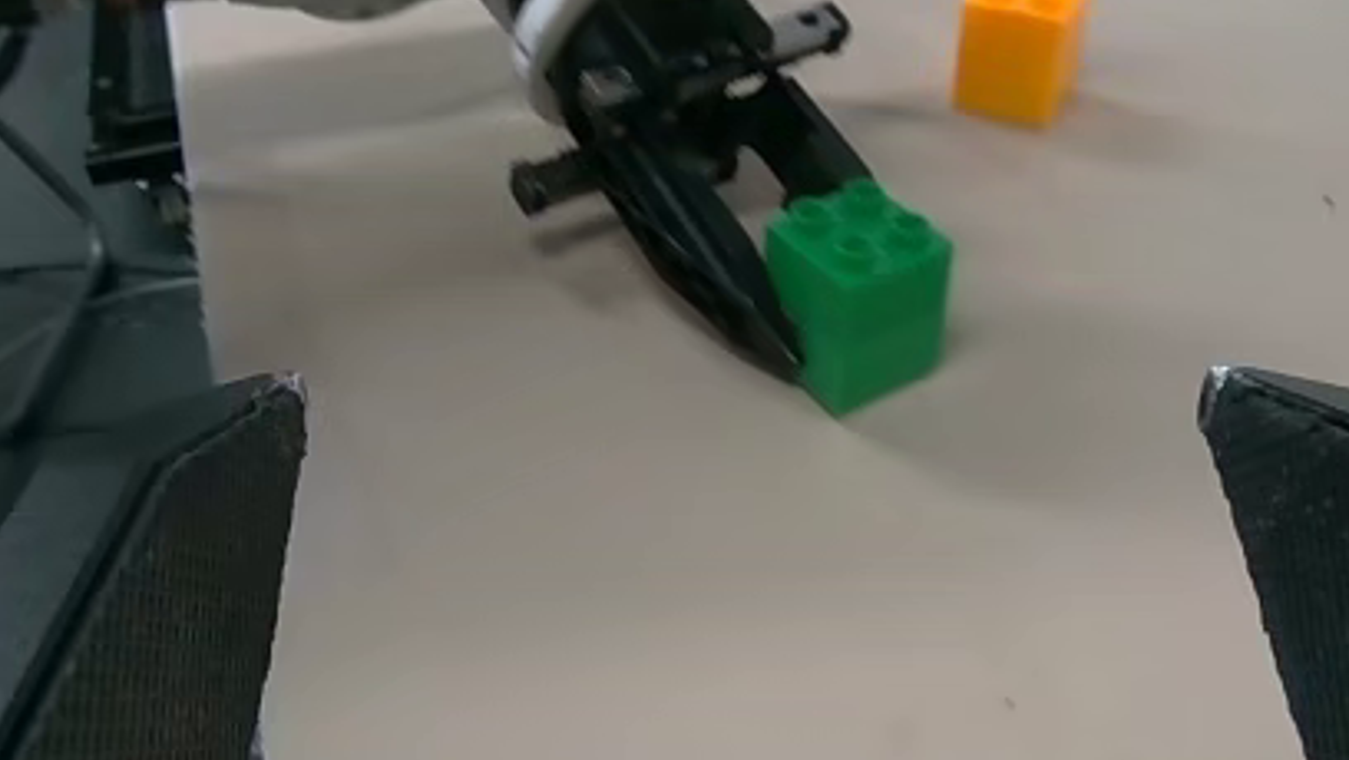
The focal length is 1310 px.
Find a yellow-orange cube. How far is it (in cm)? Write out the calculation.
Position in the image: (1020, 44)
Opposite edges: (962, 27), (1079, 49)
Size in the image = sqrt((1079 - 962)**2 + (49 - 27)**2) = 119 px
True size ~ 3.5 cm
Depth = focal length * true size / size in the image = 1310 * 3.5 / 119 = 38.5 cm
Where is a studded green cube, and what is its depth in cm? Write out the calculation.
Position in the image: (858, 266)
Opposite edges: (839, 194), (901, 386)
Size in the image = sqrt((901 - 839)**2 + (386 - 194)**2) = 202 px
True size ~ 4.5 cm
Depth = focal length * true size / size in the image = 1310 * 4.5 / 202 = 29.2 cm
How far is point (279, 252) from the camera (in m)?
0.35
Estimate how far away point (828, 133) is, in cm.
33.7
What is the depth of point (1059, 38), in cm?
36.5
